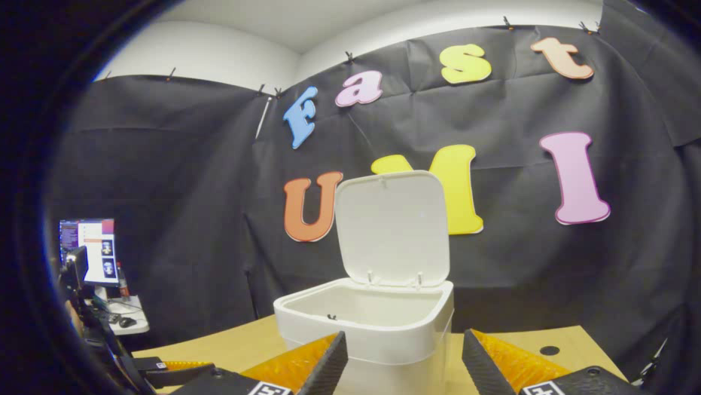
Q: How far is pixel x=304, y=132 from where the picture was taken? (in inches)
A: 44.9in
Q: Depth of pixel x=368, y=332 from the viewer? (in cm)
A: 18.0cm
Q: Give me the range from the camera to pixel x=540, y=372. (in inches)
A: 2.0in
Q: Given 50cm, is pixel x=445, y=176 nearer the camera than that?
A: nope
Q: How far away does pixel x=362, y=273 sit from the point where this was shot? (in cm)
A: 39.9cm
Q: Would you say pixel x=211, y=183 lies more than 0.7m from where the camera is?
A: yep
